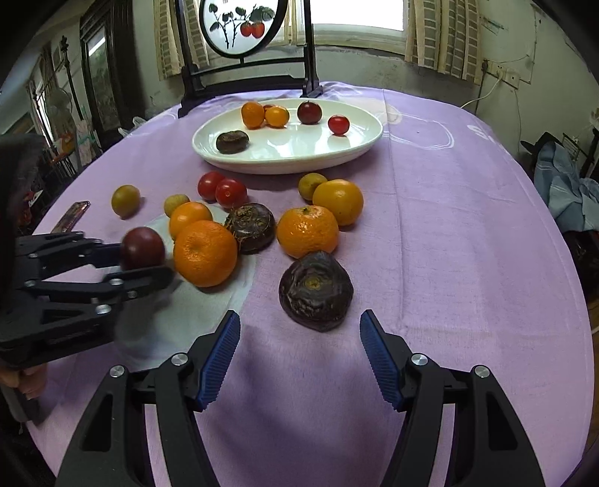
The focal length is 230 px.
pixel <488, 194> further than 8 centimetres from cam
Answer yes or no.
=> Yes
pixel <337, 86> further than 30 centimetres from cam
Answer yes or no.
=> Yes
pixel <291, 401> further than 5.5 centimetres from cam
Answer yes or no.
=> Yes
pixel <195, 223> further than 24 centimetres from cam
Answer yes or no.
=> No
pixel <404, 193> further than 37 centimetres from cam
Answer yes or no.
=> No
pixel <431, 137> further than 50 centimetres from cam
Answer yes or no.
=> No
